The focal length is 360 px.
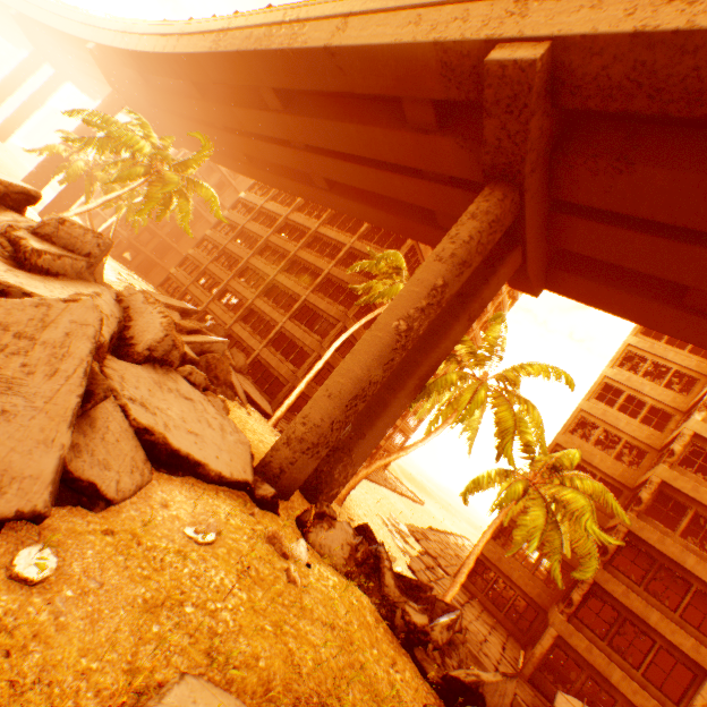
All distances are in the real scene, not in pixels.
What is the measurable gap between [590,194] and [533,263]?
389 cm

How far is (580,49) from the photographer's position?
9534 mm

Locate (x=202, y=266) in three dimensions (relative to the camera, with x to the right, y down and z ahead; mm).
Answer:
(-16543, -9486, 39746)

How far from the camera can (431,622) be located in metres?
10.0

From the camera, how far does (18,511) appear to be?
4463 millimetres

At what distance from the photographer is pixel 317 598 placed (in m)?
7.44

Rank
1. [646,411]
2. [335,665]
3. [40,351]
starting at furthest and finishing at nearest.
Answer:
[646,411] → [335,665] → [40,351]

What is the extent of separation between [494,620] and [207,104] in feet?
137

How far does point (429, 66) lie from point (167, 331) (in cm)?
1280

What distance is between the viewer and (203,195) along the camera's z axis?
2421 cm

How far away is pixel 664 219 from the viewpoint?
11.7m

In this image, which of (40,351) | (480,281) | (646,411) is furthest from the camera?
(646,411)

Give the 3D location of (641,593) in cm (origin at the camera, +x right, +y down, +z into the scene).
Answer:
(1331, 1106, 1669)

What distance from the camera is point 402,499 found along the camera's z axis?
38.9 meters

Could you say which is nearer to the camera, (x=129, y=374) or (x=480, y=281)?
(x=129, y=374)

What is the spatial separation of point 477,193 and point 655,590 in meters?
31.8

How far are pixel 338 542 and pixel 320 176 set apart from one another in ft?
78.6

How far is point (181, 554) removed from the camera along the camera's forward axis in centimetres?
615

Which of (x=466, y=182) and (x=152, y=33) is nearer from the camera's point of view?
(x=466, y=182)

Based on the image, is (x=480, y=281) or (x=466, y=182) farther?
(x=466, y=182)

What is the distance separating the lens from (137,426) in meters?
7.76

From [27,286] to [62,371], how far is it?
3.24 meters

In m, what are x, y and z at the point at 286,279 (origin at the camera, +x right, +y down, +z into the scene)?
(-6.08, -6.70, 32.77)
